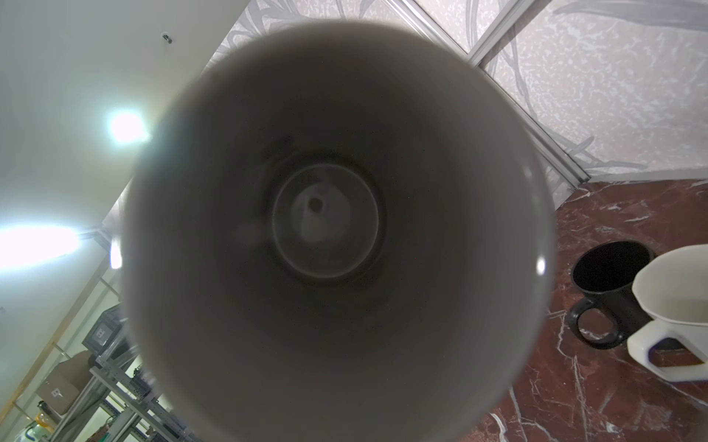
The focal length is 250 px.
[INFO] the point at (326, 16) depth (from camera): 26 inches
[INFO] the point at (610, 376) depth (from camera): 12 inches
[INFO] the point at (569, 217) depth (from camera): 22 inches
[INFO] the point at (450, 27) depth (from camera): 23 inches
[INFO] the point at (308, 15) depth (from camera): 26 inches
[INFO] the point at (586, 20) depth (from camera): 15 inches
